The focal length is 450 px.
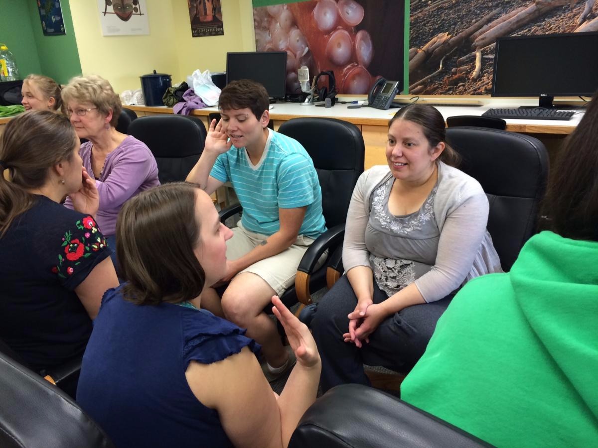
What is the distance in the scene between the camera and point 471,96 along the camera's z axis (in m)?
3.35

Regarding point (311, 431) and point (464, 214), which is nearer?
point (311, 431)

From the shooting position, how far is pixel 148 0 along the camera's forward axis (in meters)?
4.34

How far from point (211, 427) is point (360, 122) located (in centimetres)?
251

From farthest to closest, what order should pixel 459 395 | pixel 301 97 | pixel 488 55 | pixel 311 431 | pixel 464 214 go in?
pixel 301 97
pixel 488 55
pixel 464 214
pixel 459 395
pixel 311 431

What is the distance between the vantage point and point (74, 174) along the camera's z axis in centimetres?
145

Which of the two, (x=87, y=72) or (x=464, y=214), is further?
(x=87, y=72)

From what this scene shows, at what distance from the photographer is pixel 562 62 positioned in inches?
113

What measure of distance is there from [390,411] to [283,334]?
4.85ft

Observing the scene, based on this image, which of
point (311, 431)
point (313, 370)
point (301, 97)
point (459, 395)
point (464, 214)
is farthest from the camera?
point (301, 97)

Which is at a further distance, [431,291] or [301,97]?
[301,97]

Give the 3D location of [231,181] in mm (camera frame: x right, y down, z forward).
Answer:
(-320, -203, 2156)

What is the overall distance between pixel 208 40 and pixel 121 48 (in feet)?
2.69

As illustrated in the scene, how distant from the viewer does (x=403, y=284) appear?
163cm

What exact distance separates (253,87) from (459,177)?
0.95 meters

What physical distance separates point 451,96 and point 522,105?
1.66ft

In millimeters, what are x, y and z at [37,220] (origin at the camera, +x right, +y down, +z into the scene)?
(-698, -10, 1204)

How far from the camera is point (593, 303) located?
0.49m

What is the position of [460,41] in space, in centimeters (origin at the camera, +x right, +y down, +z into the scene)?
(116, -132, 327)

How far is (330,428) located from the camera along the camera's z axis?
0.48 meters

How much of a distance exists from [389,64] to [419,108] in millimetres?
2208

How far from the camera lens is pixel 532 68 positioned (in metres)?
2.97

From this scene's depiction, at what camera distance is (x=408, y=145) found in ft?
5.07
